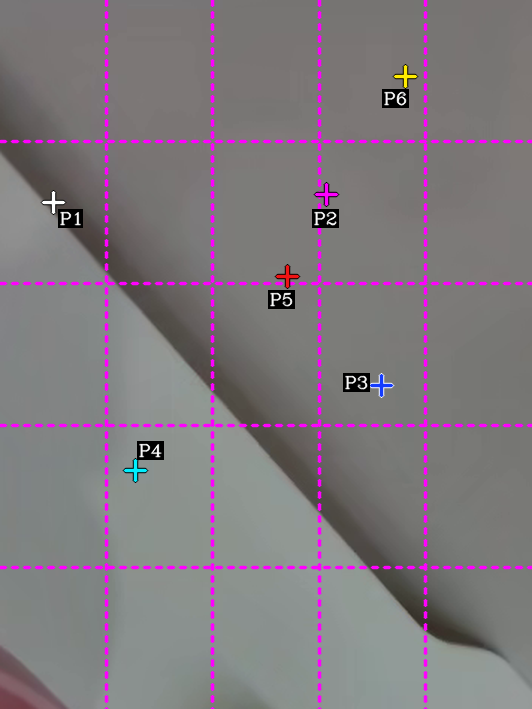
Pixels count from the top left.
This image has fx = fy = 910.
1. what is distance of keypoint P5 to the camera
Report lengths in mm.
356 mm.
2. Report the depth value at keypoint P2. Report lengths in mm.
311 mm.
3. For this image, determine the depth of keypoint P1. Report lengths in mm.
417 mm.
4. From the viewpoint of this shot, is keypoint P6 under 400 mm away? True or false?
True.
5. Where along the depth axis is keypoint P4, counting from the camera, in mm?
382 mm.
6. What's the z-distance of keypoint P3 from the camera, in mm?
369 mm.
